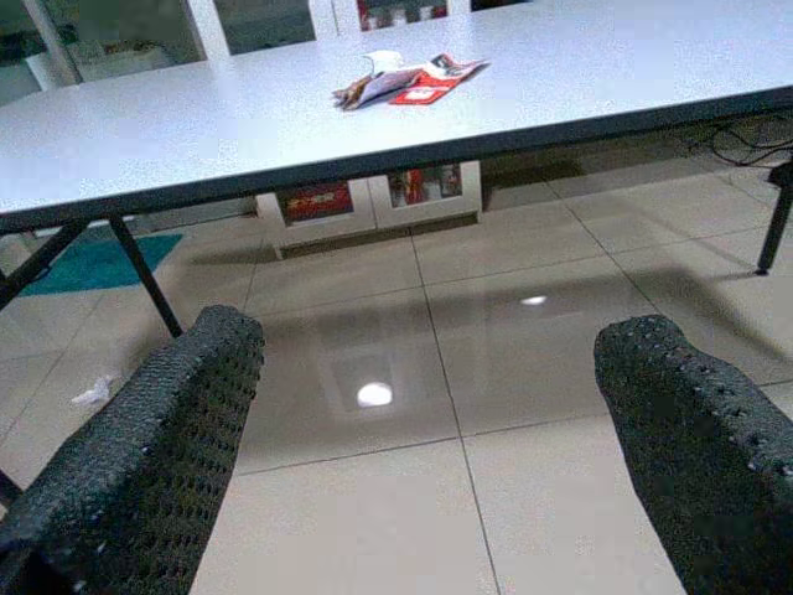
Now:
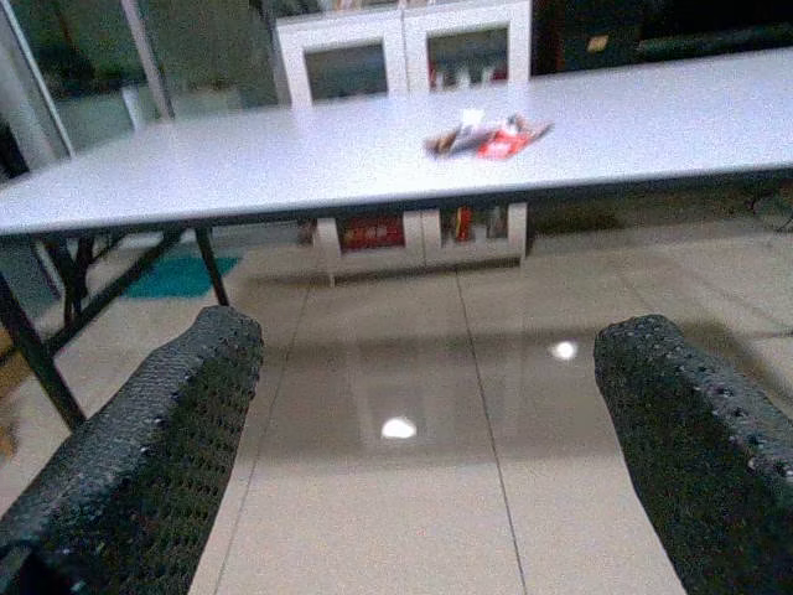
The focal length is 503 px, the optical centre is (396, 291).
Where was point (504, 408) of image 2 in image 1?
[468, 377]
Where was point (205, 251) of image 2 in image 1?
[122, 234]
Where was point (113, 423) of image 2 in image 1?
on the gripper
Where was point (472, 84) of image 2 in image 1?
[409, 24]
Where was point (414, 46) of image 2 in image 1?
out of view
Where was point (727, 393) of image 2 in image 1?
on the gripper
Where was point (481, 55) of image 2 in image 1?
out of view
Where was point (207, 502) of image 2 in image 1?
on the gripper
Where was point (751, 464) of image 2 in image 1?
on the gripper
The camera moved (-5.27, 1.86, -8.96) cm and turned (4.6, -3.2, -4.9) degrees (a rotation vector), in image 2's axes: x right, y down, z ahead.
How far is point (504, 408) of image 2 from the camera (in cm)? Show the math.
In image 1: (468, 377)
Lens distortion: small
Corrected for the turn = (468, 377) rotated by (-4.6, 3.2, 4.9) degrees = (489, 427)
Shift in y = 427 − 408 = 19 px
Pixels from centre = 427 − 291 = 136 px
Depth = (focal length × move down − pixels from centre × move ahead) ÷ shift = (503 × 1.86 − 136 × (-8.96)) ÷ 19 = (935.58 − (-1218.56)) ÷ 19 = 2154.14 ÷ 19 = 113.4 cm
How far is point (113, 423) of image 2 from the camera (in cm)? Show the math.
In image 1: it moves with the camera, so can't triangulate
Depth by eye ≈ 6.4 cm
